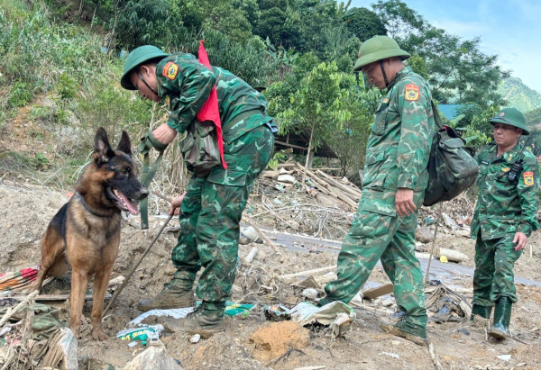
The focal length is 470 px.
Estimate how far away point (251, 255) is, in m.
6.48
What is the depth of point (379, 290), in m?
5.24
